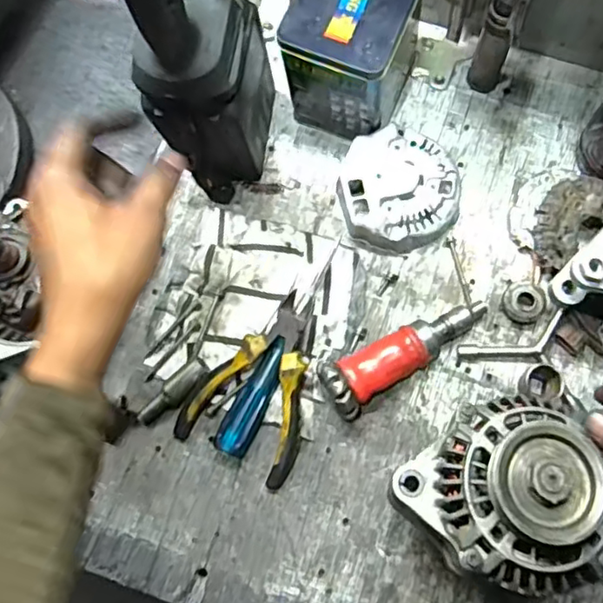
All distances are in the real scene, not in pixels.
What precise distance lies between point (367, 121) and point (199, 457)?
1.071ft

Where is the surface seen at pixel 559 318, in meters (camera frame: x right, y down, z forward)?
(0.225, 0.014, 0.506)

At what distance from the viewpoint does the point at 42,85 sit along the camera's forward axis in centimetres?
67.6

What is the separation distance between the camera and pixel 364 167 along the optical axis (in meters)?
0.54

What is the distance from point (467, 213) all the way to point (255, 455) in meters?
0.29

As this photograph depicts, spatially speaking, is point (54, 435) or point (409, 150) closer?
point (54, 435)

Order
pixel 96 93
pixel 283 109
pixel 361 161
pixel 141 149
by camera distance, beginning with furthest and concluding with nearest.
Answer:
pixel 96 93, pixel 283 109, pixel 361 161, pixel 141 149

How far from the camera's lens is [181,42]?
0.41 meters

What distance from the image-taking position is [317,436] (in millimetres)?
527

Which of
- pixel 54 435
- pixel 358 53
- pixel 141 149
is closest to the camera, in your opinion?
pixel 54 435

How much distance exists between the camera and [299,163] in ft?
1.93

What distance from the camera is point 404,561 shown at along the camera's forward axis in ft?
1.63

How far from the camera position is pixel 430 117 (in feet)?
1.92

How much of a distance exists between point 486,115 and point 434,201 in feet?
0.41

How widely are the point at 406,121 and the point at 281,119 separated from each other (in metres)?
0.12

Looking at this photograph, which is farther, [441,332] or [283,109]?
[283,109]

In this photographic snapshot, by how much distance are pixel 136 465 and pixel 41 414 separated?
20.0 centimetres

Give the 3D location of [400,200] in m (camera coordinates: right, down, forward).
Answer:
(0.090, -0.091, 0.529)

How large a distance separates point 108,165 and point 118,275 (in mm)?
85

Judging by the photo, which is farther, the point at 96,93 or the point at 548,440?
the point at 96,93

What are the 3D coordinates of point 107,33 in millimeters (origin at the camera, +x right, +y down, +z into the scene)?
(-216, -305, 697)

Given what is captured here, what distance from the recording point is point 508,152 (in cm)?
56.6

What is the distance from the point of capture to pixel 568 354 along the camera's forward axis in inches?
20.31
